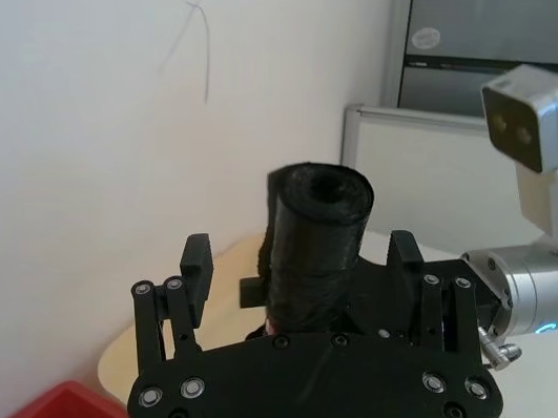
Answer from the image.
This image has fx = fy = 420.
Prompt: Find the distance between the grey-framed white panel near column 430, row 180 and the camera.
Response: 83.8 centimeters

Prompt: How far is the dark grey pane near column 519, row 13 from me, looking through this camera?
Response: 82.4 centimeters

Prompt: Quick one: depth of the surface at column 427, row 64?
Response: 94.1 centimeters

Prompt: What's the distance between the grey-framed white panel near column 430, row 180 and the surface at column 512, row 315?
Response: 64.3 centimeters

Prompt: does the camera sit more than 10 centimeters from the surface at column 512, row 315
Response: Yes

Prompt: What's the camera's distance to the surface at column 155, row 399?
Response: 10.9 centimeters

